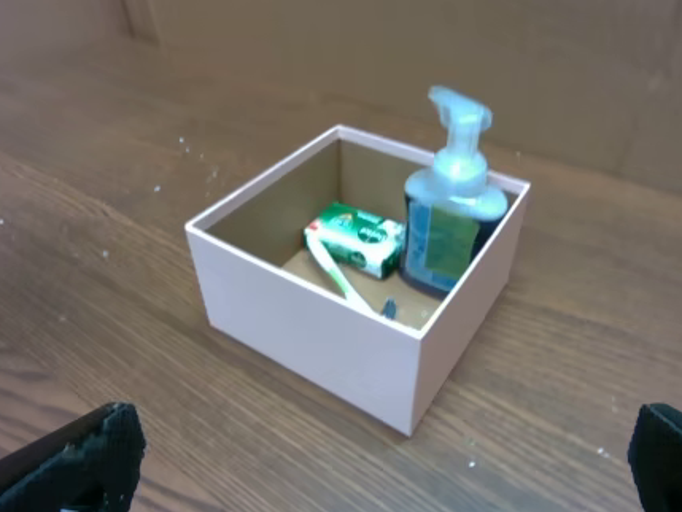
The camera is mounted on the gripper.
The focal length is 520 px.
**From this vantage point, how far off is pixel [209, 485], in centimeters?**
Approx. 32.8cm

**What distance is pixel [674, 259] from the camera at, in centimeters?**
Approx. 48.1cm

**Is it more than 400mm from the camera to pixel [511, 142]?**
Yes

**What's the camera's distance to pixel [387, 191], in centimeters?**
Approx. 48.3cm

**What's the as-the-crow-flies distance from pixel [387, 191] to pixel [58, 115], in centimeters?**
Approx. 53.1cm

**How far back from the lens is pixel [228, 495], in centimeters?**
Approx. 32.3cm

